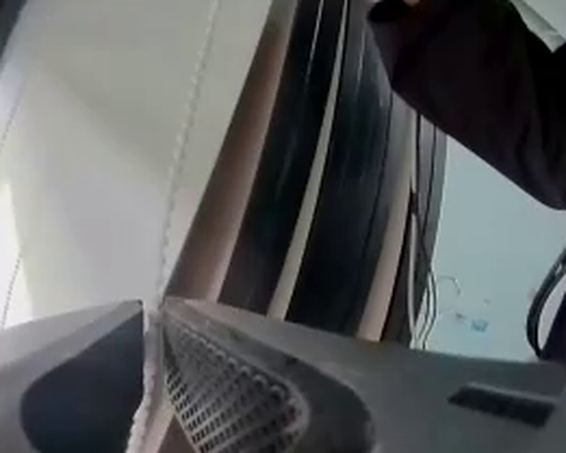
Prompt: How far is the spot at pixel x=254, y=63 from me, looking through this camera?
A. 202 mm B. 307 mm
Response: B

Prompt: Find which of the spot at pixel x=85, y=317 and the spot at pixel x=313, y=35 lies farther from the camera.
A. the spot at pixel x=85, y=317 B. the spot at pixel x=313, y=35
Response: B

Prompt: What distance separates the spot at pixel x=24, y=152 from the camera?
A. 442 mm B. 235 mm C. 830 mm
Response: B

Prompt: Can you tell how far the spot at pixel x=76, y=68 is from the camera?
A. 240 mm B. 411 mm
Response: A

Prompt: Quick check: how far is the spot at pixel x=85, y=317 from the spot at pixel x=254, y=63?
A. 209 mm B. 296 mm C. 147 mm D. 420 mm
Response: B

